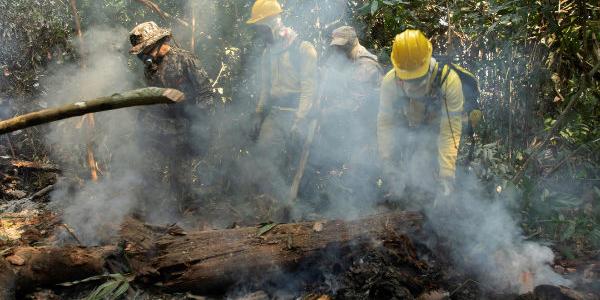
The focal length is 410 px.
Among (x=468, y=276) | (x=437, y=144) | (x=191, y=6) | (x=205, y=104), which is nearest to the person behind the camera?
(x=468, y=276)

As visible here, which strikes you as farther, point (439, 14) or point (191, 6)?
point (191, 6)

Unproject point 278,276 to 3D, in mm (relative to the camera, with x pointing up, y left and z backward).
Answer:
(-1169, 199, -3783)

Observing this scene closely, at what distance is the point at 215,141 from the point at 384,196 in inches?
124

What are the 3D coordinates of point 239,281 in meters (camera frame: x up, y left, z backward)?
(-1.20, 0.55, -3.74)

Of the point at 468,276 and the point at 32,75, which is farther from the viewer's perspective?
the point at 32,75

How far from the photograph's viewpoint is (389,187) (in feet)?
16.5

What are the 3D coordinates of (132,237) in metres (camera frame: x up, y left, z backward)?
(-0.90, 1.71, -4.19)

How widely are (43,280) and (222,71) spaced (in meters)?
4.68

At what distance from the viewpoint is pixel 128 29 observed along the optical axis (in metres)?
7.96

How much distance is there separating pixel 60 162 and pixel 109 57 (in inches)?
84.4

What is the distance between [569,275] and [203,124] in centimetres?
501

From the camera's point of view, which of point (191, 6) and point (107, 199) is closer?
point (107, 199)

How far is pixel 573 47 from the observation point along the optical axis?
483 cm

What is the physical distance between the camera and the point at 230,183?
675cm

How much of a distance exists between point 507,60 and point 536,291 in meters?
3.28

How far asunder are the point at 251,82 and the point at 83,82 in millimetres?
2924

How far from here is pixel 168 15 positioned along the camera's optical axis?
7273mm

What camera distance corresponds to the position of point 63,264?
146 inches

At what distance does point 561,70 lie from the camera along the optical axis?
16.8ft

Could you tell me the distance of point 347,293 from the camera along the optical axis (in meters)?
3.51

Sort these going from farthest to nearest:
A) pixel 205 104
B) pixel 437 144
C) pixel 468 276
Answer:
pixel 205 104
pixel 437 144
pixel 468 276

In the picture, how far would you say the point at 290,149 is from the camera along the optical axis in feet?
20.5
